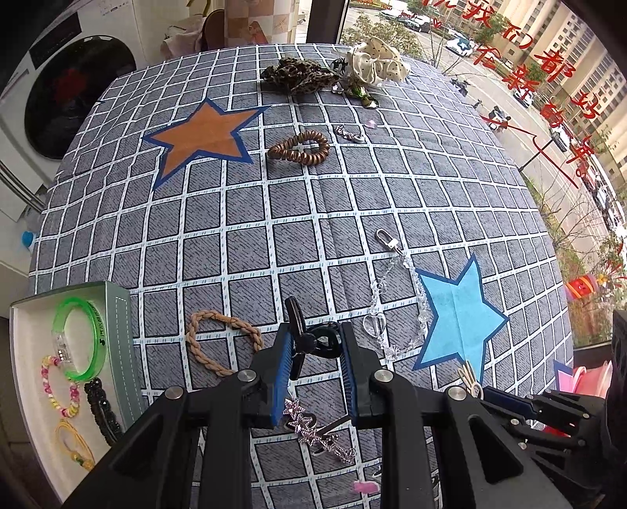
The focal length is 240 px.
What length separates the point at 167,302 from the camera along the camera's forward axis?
16.7 cm

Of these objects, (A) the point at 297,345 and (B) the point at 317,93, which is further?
(B) the point at 317,93

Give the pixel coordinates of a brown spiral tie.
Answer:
(300, 147)

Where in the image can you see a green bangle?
(78, 341)

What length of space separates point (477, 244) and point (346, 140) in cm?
18.8

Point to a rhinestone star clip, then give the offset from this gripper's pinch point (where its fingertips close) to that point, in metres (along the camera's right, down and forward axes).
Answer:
(318,435), offset (0.001, 0.090, 0.018)

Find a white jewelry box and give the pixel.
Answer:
(24, 376)

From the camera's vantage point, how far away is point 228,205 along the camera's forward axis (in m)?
0.201

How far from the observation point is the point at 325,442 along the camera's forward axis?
148 mm

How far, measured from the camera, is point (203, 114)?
235 millimetres

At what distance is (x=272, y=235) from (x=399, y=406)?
164mm

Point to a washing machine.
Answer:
[67,106]

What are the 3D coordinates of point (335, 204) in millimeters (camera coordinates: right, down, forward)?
(17, -57, 214)

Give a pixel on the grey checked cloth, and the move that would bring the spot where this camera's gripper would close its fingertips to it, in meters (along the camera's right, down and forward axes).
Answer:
[243, 243], offset (-0.059, -0.054, 0.061)

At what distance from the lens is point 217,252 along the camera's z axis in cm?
18.6

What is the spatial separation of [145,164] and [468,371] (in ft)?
1.290

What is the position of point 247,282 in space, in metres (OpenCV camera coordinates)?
(-0.053, 0.011, 0.182)

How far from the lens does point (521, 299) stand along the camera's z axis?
21.6 centimetres

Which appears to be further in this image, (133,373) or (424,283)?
(424,283)

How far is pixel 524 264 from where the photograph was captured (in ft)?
0.765

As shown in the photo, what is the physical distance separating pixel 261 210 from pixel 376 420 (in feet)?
0.599

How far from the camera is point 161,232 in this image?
184mm

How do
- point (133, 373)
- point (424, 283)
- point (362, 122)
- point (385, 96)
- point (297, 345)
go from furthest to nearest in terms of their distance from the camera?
1. point (385, 96)
2. point (362, 122)
3. point (424, 283)
4. point (133, 373)
5. point (297, 345)
